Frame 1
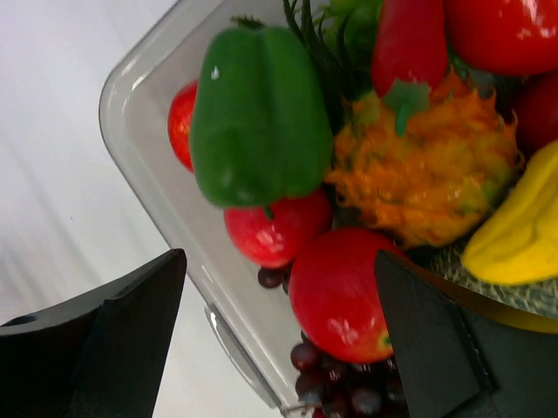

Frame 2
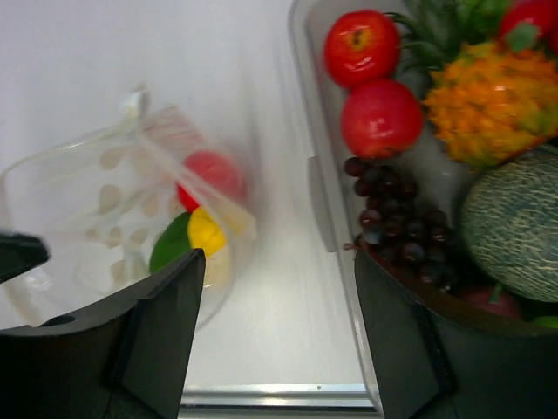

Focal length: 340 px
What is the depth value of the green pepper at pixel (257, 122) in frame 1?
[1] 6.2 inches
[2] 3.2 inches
1
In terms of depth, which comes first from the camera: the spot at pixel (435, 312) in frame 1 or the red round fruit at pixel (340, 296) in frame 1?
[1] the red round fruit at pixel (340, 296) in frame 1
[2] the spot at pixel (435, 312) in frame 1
2
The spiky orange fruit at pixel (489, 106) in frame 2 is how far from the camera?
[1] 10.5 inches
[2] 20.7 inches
1
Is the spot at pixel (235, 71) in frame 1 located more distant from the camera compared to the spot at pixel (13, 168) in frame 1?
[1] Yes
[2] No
2
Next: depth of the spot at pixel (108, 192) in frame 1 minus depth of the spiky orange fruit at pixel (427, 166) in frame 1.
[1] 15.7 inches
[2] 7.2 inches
2
